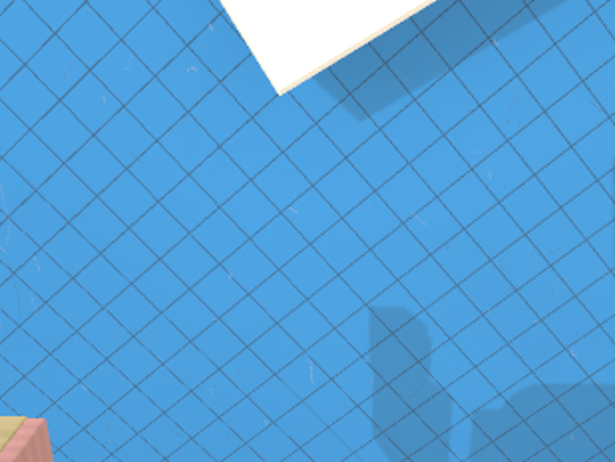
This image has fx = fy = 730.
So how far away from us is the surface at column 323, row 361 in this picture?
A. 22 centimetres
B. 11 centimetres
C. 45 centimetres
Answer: A
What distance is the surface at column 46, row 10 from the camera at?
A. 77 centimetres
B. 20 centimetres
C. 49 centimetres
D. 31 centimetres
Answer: B
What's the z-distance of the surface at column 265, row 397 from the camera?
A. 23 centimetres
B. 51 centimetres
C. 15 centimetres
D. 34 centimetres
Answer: A
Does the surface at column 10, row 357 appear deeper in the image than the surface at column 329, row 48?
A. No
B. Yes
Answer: B
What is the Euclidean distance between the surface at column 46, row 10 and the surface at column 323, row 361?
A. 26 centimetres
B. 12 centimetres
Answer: B
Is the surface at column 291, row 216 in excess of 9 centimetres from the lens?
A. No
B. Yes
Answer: B
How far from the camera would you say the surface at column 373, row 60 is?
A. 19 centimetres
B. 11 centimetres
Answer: A
